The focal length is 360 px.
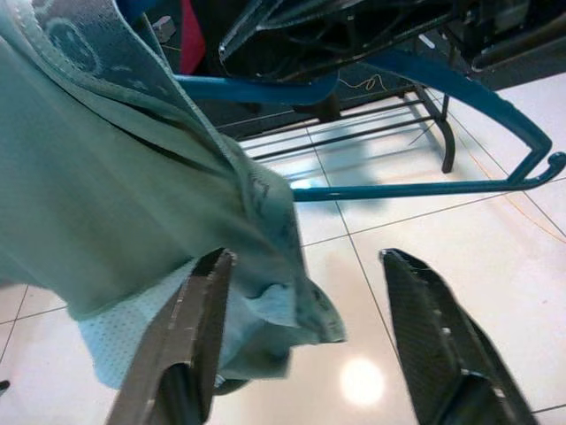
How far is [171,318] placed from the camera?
78 mm

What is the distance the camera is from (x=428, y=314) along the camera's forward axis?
0.08 meters

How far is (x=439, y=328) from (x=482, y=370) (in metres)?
0.01

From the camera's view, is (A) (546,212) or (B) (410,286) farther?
(A) (546,212)

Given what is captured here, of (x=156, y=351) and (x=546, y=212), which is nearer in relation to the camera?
(x=156, y=351)

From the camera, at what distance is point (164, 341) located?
0.07 m

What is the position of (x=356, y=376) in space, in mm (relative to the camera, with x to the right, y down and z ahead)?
(166, 381, 827)

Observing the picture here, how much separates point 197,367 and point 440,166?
1.08 meters

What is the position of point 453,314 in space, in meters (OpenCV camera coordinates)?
(0.037, 0.023, 0.079)

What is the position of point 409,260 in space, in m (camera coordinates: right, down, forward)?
(0.035, 0.014, 0.102)

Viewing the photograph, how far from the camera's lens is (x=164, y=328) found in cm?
7.6

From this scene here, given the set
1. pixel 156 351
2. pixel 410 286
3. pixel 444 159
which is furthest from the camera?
pixel 444 159

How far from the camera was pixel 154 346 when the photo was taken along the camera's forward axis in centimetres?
7.2

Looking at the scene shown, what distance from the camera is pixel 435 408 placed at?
75 millimetres

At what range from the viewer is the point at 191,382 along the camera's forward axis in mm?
69

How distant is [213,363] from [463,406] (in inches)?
2.09

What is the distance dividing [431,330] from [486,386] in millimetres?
16

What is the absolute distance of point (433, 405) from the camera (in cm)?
7.6

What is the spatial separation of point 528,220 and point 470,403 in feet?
3.45

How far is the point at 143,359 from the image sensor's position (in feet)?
0.23

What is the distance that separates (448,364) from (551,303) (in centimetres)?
97.8

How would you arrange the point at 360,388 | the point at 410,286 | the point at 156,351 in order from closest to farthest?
the point at 156,351, the point at 410,286, the point at 360,388

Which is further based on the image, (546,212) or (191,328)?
(546,212)
